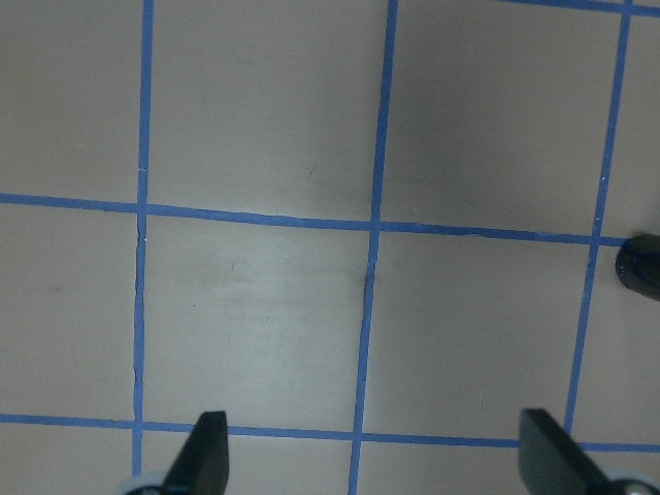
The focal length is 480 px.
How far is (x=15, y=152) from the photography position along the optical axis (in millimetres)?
479

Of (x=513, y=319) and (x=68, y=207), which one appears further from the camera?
(x=513, y=319)

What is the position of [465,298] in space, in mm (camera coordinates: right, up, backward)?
(143, -57, -520)

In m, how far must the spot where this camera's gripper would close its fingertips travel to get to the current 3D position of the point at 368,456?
0.42

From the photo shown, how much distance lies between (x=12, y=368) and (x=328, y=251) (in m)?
0.36

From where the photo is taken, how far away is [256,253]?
1.651 ft

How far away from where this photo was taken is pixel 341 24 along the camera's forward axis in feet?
1.56

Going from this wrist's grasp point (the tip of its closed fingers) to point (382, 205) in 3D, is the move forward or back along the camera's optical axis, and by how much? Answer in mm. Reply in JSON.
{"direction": "forward", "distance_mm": 342}

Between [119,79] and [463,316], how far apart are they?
17.05 inches

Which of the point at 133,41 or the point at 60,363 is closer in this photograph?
the point at 133,41

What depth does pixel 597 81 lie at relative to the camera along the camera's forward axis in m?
0.49

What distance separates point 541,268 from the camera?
519 mm

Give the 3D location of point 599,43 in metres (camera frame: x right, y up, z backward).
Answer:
(0.273, 0.209, -0.490)

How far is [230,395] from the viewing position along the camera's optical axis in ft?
1.72

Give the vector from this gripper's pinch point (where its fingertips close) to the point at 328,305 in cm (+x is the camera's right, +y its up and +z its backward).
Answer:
(-1.8, -0.5, -35.4)

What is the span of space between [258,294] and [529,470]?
396 mm

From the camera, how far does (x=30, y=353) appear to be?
50.7 centimetres

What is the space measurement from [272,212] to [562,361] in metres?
0.36

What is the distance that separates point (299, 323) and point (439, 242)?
0.570ft

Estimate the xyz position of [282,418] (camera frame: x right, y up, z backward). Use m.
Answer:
(-0.058, -0.190, -0.529)

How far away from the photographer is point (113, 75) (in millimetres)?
473

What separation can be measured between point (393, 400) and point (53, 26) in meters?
0.52

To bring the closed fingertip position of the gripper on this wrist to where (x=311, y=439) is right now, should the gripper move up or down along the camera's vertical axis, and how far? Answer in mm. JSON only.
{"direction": "down", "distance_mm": 158}

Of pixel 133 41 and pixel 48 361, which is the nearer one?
pixel 133 41

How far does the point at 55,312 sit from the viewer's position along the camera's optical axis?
1.648 feet
